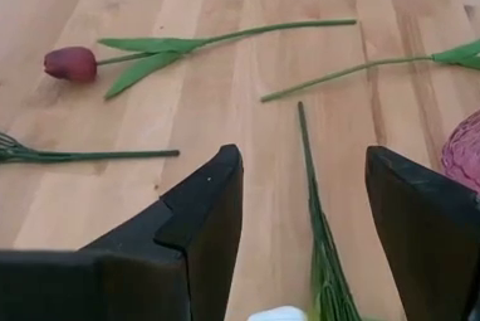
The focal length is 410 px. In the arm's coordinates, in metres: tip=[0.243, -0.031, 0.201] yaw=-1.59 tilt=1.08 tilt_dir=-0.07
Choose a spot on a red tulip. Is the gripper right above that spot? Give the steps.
Red tulip: at (68, 63)
Spot straight below the gripper: below the picture
Error right in the picture ≈ -0.177 m
Error up in the picture ≈ 0.215 m
Picture right, in the arm's axes = (cos(yaw), sin(yaw)) = (cos(-1.59), sin(-1.59)) = (-0.019, -1.000)
Picture up, in the arm's axes = (-sin(yaw), cos(yaw)) = (1.000, -0.019)
Move = error right · picture right + error up · picture up = -0.177 · (-0.019, -1.000) + 0.215 · (1.000, -0.019) = (0.218, 0.173) m
New position = tip + move = (0.243, -0.031) + (0.218, 0.173) = (0.461, 0.142) m
Length of the move = √(0.218² + 0.173²) = 0.278 m
Lined up (within 0.02 m)? 0.278 ≥ 0.02, so no
